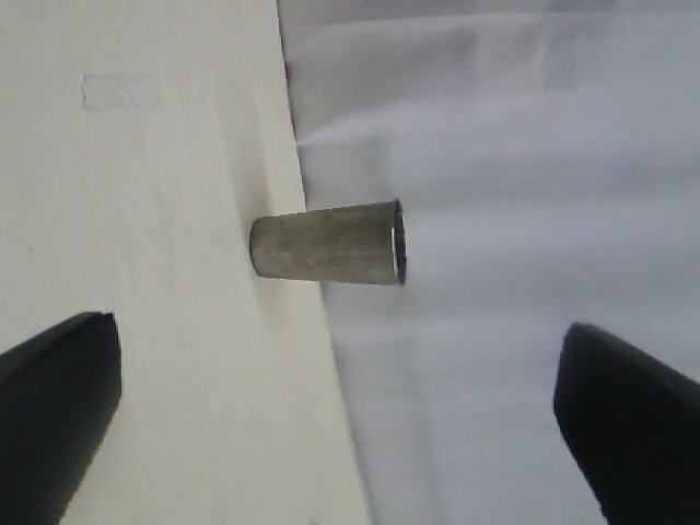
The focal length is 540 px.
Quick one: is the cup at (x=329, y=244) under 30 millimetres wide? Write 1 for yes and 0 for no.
0
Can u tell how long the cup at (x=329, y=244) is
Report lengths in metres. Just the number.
0.162
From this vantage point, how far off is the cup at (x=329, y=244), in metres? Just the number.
0.506
